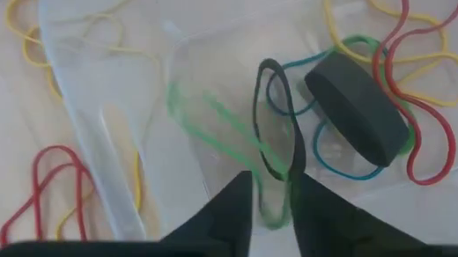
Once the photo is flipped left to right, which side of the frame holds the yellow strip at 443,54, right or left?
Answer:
left
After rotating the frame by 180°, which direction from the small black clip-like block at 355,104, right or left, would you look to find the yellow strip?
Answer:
left
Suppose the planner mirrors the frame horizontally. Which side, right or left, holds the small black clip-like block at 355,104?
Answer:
left
